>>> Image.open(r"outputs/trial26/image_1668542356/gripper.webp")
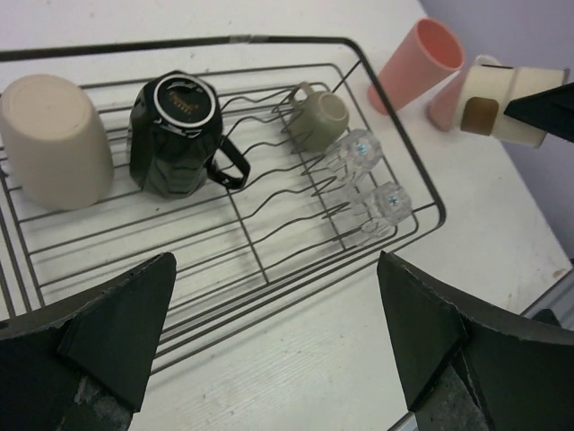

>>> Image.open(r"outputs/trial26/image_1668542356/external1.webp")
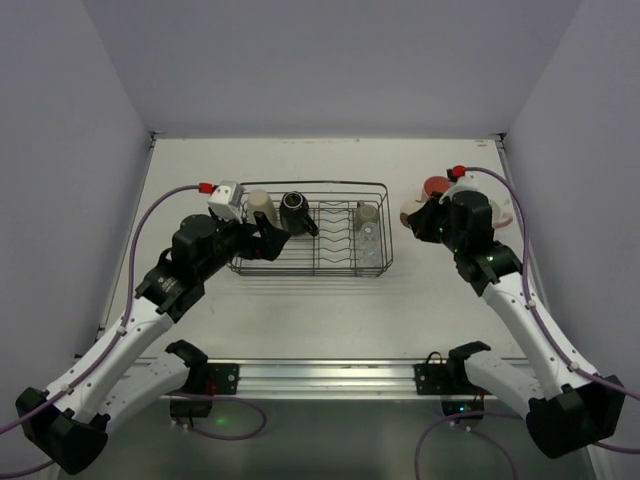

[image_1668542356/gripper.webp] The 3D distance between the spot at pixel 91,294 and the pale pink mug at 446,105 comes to sixty centimetres.
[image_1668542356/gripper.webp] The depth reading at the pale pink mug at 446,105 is fifty-eight centimetres.
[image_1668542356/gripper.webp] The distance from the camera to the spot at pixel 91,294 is ten centimetres.
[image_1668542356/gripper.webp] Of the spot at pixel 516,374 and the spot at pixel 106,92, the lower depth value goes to the spot at pixel 516,374.
